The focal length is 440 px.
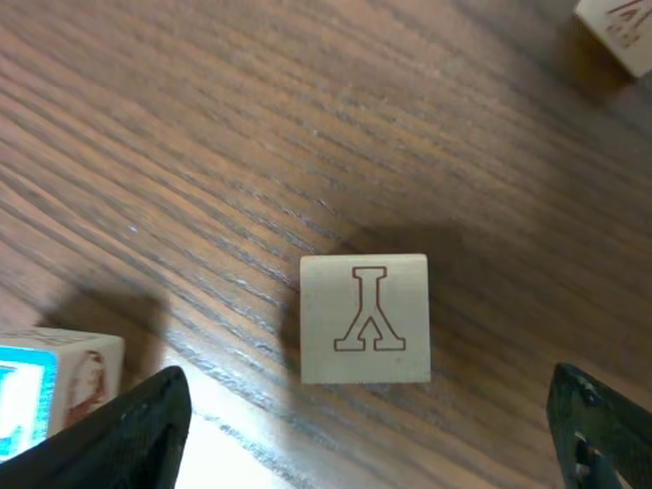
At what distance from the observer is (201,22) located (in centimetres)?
14.4

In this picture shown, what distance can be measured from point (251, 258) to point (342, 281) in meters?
0.04

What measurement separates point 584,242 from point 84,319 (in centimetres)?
15.4

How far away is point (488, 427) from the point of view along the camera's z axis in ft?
0.41

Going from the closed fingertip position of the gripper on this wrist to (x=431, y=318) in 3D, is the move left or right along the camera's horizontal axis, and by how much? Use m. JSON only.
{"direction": "right", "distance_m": 0.024}

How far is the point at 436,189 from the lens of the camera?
13.4 centimetres

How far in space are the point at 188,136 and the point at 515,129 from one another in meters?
0.10

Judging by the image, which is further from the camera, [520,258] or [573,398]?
[520,258]

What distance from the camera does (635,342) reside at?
0.12 metres

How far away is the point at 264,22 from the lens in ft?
0.47

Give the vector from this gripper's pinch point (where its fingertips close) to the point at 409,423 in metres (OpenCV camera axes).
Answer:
(0.017, 0.018, 0.034)

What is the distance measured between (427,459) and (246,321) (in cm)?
6.7

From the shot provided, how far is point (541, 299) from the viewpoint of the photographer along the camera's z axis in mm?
128

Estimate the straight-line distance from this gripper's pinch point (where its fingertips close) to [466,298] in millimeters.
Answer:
53

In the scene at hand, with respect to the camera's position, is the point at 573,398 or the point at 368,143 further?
the point at 368,143

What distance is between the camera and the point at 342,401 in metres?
0.13

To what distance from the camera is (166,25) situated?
0.14 m

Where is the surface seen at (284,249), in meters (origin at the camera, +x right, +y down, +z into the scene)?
(-0.012, 0.001, 0.136)

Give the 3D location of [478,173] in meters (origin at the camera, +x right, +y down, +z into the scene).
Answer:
(0.047, -0.022, 0.133)

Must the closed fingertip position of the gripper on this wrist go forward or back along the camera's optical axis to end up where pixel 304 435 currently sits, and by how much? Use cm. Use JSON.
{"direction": "forward", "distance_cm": 3.6}

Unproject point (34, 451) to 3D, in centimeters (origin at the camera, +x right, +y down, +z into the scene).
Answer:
(-4.1, 2.9, 6.5)

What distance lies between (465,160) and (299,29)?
0.07 metres

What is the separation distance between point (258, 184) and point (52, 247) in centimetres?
6.6

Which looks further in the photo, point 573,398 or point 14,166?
point 14,166

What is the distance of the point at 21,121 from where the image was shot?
146 mm
